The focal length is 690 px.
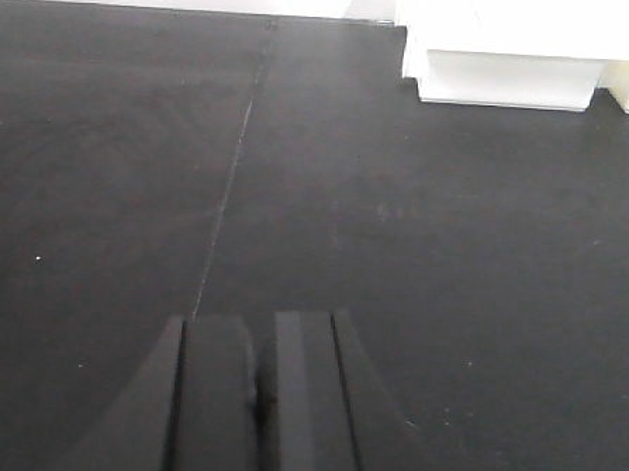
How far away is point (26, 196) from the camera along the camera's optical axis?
16.53 inches

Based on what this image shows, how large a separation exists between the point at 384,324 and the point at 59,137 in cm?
27.7

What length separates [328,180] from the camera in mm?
459

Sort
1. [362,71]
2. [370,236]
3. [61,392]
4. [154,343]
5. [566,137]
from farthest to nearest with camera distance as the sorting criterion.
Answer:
[362,71] → [566,137] → [370,236] → [154,343] → [61,392]

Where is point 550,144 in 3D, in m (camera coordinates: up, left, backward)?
(0.067, -0.171, -0.520)

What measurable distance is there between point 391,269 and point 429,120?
0.19 metres

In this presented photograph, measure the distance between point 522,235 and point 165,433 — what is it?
370 mm

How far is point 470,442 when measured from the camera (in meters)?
0.30

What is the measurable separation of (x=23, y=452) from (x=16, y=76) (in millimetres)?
387

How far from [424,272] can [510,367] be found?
2.87 inches

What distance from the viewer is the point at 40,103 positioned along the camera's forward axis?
0.53 metres

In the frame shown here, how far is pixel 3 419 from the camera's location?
0.941 ft

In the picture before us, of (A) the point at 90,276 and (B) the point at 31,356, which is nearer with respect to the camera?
(B) the point at 31,356

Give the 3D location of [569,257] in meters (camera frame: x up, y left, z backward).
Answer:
(-0.012, -0.143, -0.410)

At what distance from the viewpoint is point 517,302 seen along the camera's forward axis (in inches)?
14.74

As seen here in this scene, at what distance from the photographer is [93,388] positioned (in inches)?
11.94

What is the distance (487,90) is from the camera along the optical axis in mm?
557

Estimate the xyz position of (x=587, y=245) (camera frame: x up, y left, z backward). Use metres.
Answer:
(-0.005, -0.157, -0.422)

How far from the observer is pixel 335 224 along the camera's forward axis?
41.8 cm

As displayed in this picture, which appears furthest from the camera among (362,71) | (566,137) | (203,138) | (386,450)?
(362,71)

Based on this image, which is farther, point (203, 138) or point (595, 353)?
point (203, 138)

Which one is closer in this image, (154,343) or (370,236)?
(154,343)

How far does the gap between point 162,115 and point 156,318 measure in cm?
22.5
